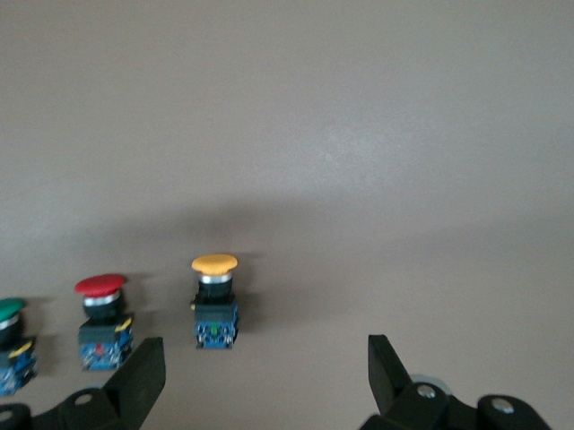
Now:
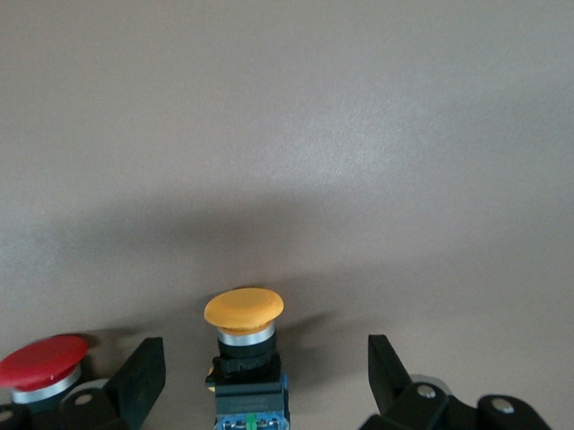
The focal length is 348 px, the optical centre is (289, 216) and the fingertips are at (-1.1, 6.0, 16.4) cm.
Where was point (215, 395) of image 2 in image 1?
[195, 311]
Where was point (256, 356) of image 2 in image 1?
[219, 290]
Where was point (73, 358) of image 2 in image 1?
[116, 285]
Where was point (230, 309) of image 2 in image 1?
[206, 263]
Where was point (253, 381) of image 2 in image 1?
[216, 304]
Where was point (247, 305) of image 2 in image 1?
[216, 261]
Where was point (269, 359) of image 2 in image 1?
[226, 292]
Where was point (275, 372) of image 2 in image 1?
[229, 300]
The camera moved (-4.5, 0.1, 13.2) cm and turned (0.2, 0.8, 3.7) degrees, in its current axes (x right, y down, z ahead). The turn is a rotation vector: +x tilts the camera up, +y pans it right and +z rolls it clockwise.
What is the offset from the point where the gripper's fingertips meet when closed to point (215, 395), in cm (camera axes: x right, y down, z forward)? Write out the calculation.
Match in image 1: (195, 311)
Lens distortion: small
Without the rotation = (195, 311) rotated by (-0.2, -0.8, -3.7) degrees = (196, 319)
Shift in y = 319 - 395 = -76 px
Pixels from centre = 319 - 216 = 103 px
Depth = (focal length × move down - pixels from centre × move ahead) / shift = (348 × 0.1 - 103 × 13.2) / (-76) = (34.8 - 1359.6) / (-76) = -1324.8 / (-76) = 17.4 cm
Right of the camera = (x - centre x) × depth / focal length = (215 - 289) × 17.4 / 348 = -3.7 cm
Down from the camera = (y - centre y) × depth / focal length = (395 - 216) × 17.4 / 348 = 8.9 cm
From the fingertips = (right, down, depth) - fingertips = (-3.7, 8.9, 17.4) - (-1.1, 6.0, 16.4) = (-2.6, 2.9, 1.0) cm
If I closed now, would that point be between the fingertips? no
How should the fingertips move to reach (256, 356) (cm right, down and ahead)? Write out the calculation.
Match in image 1: (219, 290)
Lens distortion: small
Without the rotation = (219, 290) rotated by (-0.2, -0.8, -3.7) degrees = (219, 296)
Shift in y = 296 - 356 = -60 px
Pixels from centre = 296 - 216 = 80 px
Depth = (focal length × move down - pixels from centre × move ahead) / shift = (348 × 0.1 - 80 × 13.2) / (-60) = (34.8 - 1056) / (-60) = -1021.2 / (-60) = 17.0 cm
Right of the camera = (x - centre x) × depth / focal length = (256 - 289) × 17.0 / 348 = -1.6 cm
Down from the camera = (y - centre y) × depth / focal length = (356 - 216) × 17.0 / 348 = 6.8 cm
From the fingertips = (right, down, depth) - fingertips = (-1.6, 6.8, 17.0) - (-1.1, 6.0, 16.4) = (-0.5, 0.8, 0.6) cm
If I closed now, would that point be between the fingertips? maybe
